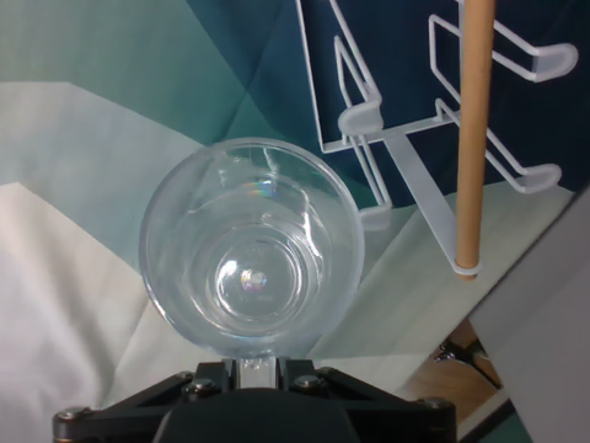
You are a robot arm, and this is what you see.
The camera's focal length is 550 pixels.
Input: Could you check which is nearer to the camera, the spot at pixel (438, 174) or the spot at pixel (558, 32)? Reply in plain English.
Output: Looks like the spot at pixel (558, 32).
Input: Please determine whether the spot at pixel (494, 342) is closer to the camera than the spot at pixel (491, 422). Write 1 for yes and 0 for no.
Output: 1
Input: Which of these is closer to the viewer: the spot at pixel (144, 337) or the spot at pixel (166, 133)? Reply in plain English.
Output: Closer: the spot at pixel (166, 133)
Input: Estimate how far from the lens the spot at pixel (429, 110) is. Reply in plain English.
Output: Close to 50.2 cm.
